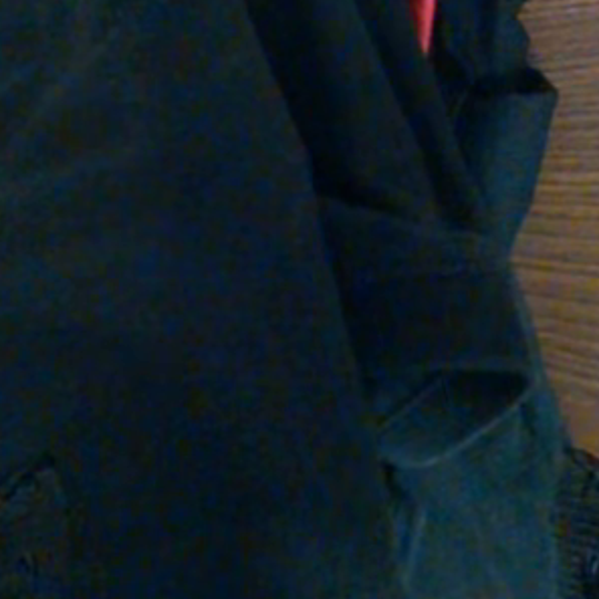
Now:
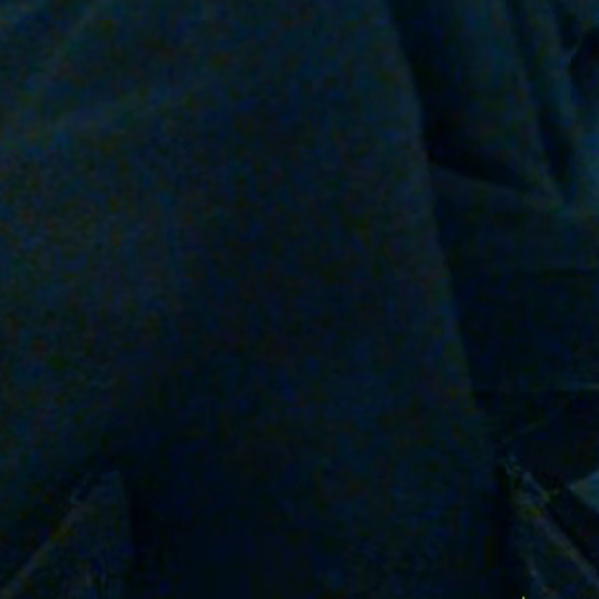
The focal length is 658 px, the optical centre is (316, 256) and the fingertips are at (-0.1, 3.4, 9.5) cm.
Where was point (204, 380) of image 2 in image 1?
[151, 378]
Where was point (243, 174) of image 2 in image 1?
[174, 215]
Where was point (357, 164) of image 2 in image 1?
[262, 203]
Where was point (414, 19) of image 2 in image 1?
[309, 85]
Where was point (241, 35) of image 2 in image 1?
[167, 108]
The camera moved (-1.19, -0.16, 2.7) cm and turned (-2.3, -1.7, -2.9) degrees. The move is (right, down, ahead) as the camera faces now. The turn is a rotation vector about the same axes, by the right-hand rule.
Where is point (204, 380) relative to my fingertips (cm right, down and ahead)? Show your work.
In image 1: (151, 378)
Lens distortion: small
Without the rotation = (151, 378) rotated by (2.3, 1.7, 2.9) degrees = (167, 342)
Parallax in y = 342 − 380 = -38 px
Pixels from centre = 342 − 256 = 86 px
Depth = (focal length × move down − pixels from centre × move ahead) ÷ parallax = (658 × (-0.16) − 86 × 2.7) ÷ (-38) = (-105.28 − 232.2) ÷ (-38) = -337.48 ÷ (-38) = 8.9 cm
Right of the camera = (x − centre x) × depth ÷ focal length = (204 − 316) × 8.9 ÷ 658 = -1.5 cm
Down from the camera = (y − centre y) × depth ÷ focal length = (380 − 256) × 8.9 ÷ 658 = 1.7 cm
From the fingertips = (right, down, depth) − fingertips = (-1.5, 1.7, 8.9) − (-0.1, 3.4, 9.5) = (-1.4, -1.7, -0.6) cm
Is that point where the fingertips would close? maybe
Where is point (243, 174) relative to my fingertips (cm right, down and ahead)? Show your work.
In image 1: (174, 215)
Lens distortion: small
Without the rotation = (174, 215) rotated by (2.3, 1.7, 2.9) degrees = (197, 182)
Parallax in x = 197 − 243 = -46 px
Pixels from centre = 197 − 316 = -119 px
Depth = (focal length × move right − pixels from centre × move ahead) ÷ parallax = (658 × (-1.19) − (-119) × 2.7) ÷ (-46) = (-783.02 − (-321.3)) ÷ (-46) = -461.72 ÷ (-46) = 10.0 cm
Right of the camera = (x − centre x) × depth ÷ focal length = (243 − 316) × 10.0 ÷ 658 = -1.1 cm
Down from the camera = (y − centre y) × depth ÷ focal length = (174 − 256) × 10.0 ÷ 658 = -1.2 cm
From the fingertips = (right, down, depth) − fingertips = (-1.1, -1.2, 10.0) − (-0.1, 3.4, 9.5) = (-1.0, -4.6, 0.5) cm
Is that point where the fingertips would close? no
